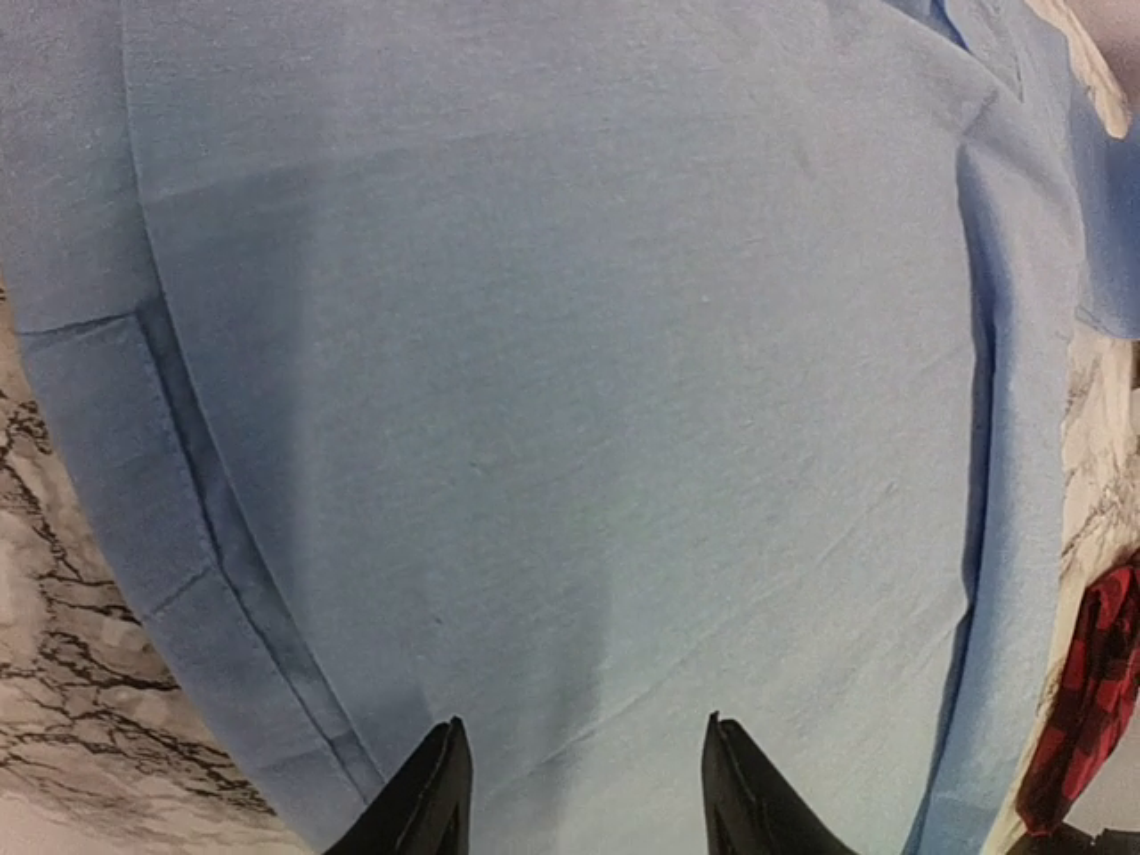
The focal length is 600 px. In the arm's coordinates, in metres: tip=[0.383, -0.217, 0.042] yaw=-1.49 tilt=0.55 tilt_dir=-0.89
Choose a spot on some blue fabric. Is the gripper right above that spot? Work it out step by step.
Blue fabric: pixel (567, 378)
Spot straight below the gripper: (516, 669)
Gap right in the image ~ 0.013 m
Gap up in the image ~ 0.062 m
Image right, in the arm's axes = (cos(yaw), sin(yaw)) = (cos(-1.49), sin(-1.49)) = (0.081, -0.997)
Image up, in the arm's axes = (-sin(yaw), cos(yaw)) = (0.997, 0.081)
Move = gap right * image right + gap up * image up = 0.013 * (0.081, -0.997) + 0.062 * (0.997, 0.081) = (0.063, -0.008) m
Target = tip + move = (0.383, -0.217) + (0.063, -0.008) = (0.446, -0.225) m
Distance to move = sqrt(0.063**2 + (-0.008)**2) = 0.064 m
Lined up (within 0.02 m)? 0.064 >= 0.02, so no
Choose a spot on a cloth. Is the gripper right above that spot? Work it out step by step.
Cloth: pixel (1062, 756)
Spot straight below the gripper: (516, 669)
Gap right in the image ~ 0.395 m
Gap up in the image ~ -0.215 m
Image right, in the arm's axes = (cos(yaw), sin(yaw)) = (cos(-1.49), sin(-1.49)) = (0.081, -0.997)
Image up, in the arm's axes = (-sin(yaw), cos(yaw)) = (0.997, 0.081)
Move = gap right * image right + gap up * image up = 0.395 * (0.081, -0.997) + (-0.215) * (0.997, 0.081) = (-0.182, -0.411) m
Target = tip + move = (0.383, -0.217) + (-0.182, -0.411) = (0.201, -0.628) m
Distance to move = sqrt((-0.182)**2 + (-0.411)**2) = 0.449 m
Lined up (within 0.02 m)? 0.449 >= 0.02, so no
